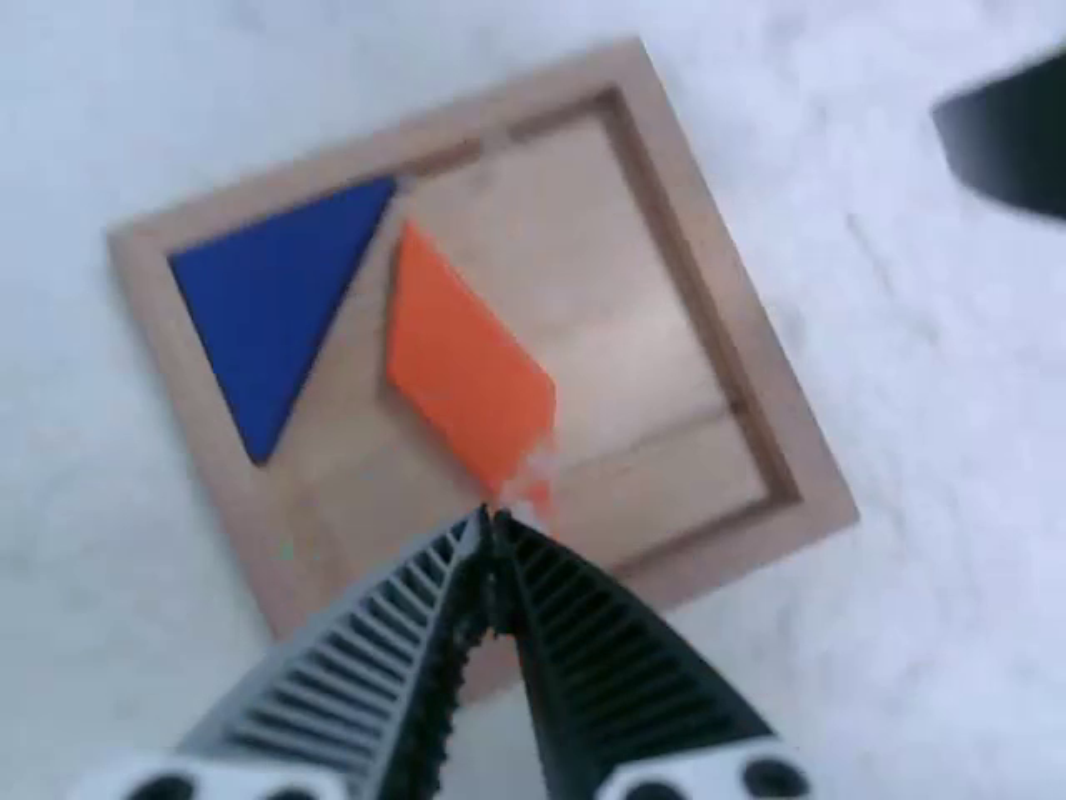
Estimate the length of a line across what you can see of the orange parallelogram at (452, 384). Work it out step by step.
Physical size ≈ 2.4 cm
Edge pixels: (418, 413), (512, 335)
Size in the image = √((512 - 418)² + (413 - 335)²) = 122 px
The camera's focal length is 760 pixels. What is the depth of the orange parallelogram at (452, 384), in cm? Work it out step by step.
Depth = focal length × physical size / size in the image = 760 × 2.4 / 122 = 15.0 cm
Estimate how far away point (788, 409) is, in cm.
15.1
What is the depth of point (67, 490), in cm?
14.5
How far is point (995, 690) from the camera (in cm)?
15.7
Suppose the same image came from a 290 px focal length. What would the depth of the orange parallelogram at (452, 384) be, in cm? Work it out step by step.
Depth = focal length × physical size / size in the image = 290 × 2.4 / 122 = 5.7 cm
